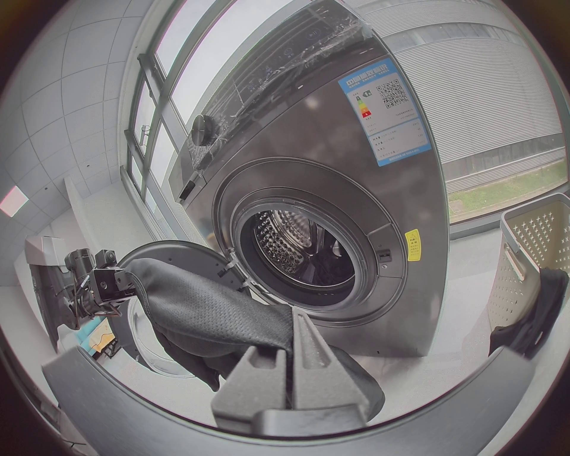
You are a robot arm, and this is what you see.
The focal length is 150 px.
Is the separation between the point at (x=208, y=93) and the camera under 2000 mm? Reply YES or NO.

YES

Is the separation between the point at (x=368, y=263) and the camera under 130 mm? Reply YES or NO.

NO

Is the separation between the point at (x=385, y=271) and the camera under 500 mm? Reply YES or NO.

YES

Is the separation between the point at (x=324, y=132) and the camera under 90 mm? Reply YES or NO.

NO

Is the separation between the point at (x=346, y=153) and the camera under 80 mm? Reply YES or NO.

NO

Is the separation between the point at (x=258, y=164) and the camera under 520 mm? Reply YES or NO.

YES

